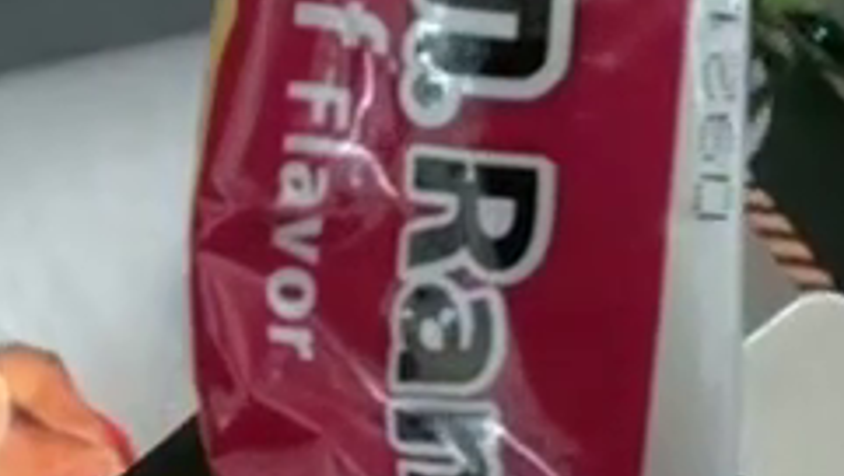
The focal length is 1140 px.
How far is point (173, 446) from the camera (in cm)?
9.1
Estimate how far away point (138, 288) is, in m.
0.359
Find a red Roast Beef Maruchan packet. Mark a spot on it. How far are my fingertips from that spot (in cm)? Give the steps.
Where the fingertips would meet: at (380, 433), depth ≈ 10.9 cm
Red Roast Beef Maruchan packet: at (471, 204), depth ≈ 6.5 cm
Forward = object depth − fingertip depth = 6.5 − 10.9 = -4.4 cm
Right of the fingertips ≈ 0.1 cm
Down from the fingertips ≈ -2.1 cm
Straight-line distance = √(forward² + right² + down²) = √((-4.4)² + 0.1² + (-2.1)²) = 4.9 cm
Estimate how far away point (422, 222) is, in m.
0.065
